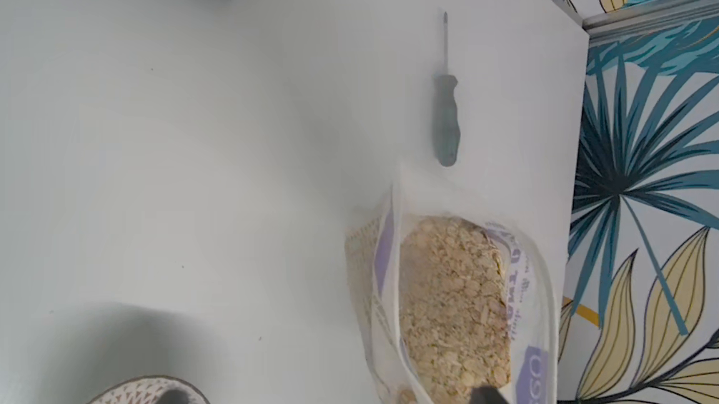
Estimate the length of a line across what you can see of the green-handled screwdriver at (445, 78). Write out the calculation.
Actual span ≈ 18.5 cm
Edge pixels: (445, 12), (445, 166)
Apparent span = 166 - 12 = 154 px
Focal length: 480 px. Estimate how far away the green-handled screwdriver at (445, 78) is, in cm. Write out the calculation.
Distance = focal length * actual span / apparent span = 480 * 18.5 / 154 = 57.7 cm
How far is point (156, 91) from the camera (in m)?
0.39
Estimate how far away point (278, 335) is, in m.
0.44
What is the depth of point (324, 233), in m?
0.47
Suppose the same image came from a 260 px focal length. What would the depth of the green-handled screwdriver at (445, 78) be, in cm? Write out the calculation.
Distance = focal length * actual span / apparent span = 260 * 18.5 / 154 = 31.2 cm
